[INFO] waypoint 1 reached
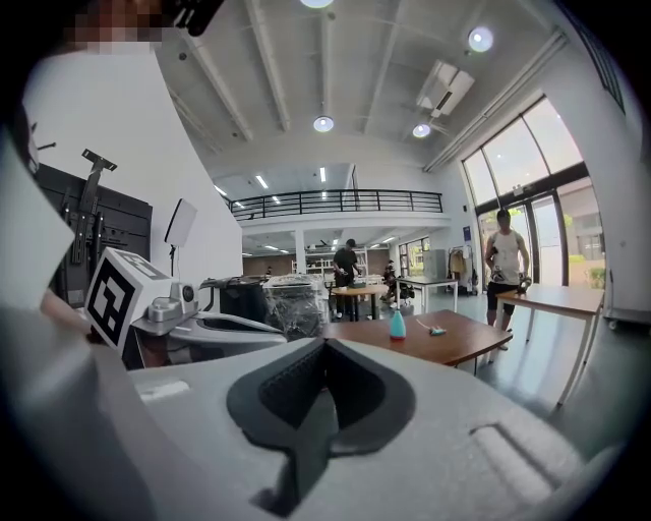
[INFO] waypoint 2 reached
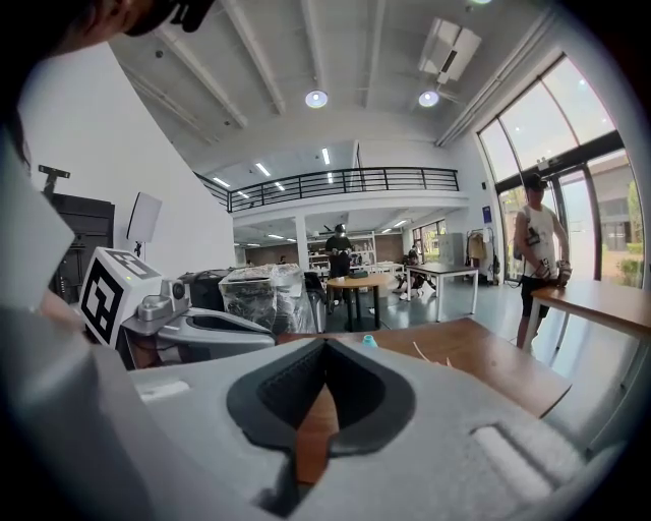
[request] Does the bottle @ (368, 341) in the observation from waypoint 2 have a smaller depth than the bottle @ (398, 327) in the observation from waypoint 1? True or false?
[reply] True
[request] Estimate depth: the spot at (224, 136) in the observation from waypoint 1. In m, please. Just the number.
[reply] 3.85
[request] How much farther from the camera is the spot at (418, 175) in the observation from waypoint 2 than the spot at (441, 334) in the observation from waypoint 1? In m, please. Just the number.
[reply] 3.15
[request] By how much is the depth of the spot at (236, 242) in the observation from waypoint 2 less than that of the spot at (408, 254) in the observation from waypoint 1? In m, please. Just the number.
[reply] 1.39
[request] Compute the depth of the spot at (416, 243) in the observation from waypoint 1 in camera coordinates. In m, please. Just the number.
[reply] 6.33
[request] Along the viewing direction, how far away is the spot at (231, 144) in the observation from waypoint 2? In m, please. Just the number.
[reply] 4.04
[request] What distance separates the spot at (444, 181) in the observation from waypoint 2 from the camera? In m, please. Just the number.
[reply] 3.73
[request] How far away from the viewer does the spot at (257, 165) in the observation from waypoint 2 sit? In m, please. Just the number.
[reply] 4.99
